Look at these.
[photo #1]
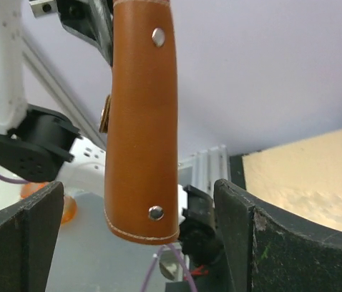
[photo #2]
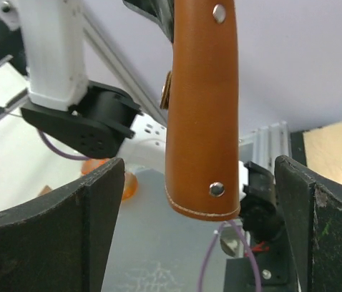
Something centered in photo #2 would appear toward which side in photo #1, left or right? left
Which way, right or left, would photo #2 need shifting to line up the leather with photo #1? left
